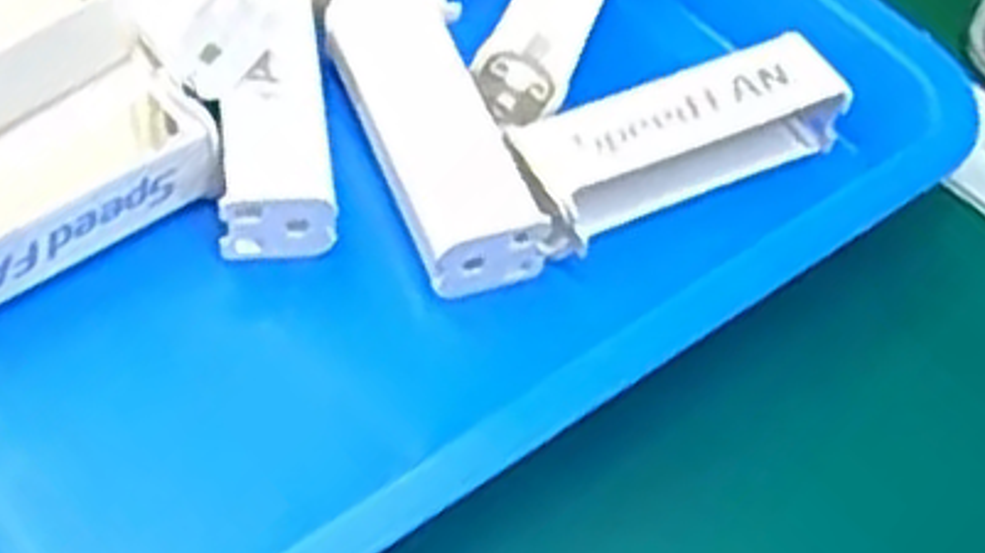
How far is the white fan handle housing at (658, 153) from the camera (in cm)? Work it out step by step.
Opposite edges: (536, 193), (838, 72)
Actual size ≈ 9.5 cm
Apparent size = √((838 - 536)² + (193 - 72)²) = 325 px
Focal length ≈ 1510 px
Depth = focal length × actual size / apparent size = 1510 × 9.5 / 325 = 44.1 cm
